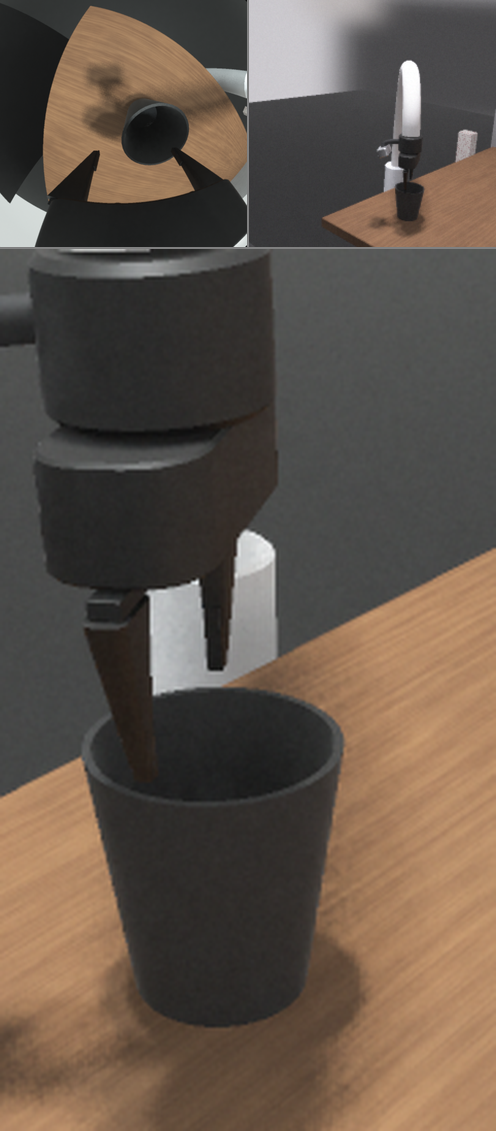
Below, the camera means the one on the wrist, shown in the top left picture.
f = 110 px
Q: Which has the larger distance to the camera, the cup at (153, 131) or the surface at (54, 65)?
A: It would be the surface at (54, 65).
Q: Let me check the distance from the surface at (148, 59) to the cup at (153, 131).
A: Looks like 5 in.
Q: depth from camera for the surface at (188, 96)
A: Its depth is about 8 in.
